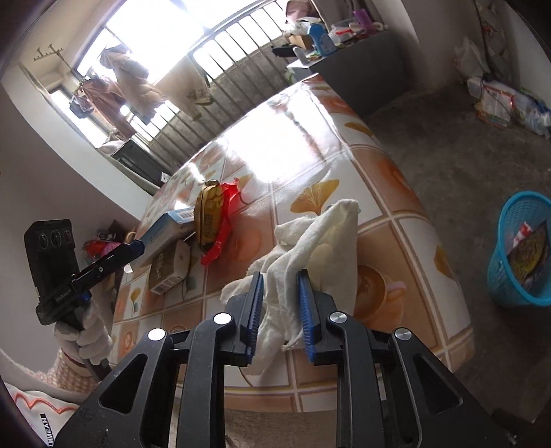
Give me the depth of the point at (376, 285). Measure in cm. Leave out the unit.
12.2

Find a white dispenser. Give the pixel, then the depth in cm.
No white dispenser visible.

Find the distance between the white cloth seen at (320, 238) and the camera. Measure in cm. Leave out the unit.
11.7

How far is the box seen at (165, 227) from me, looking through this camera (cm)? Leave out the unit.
23.0

